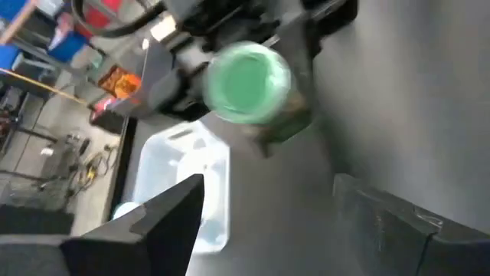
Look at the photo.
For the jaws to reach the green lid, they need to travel 0.9 centimeters left, 4.2 centimeters up and 4.0 centimeters forward.
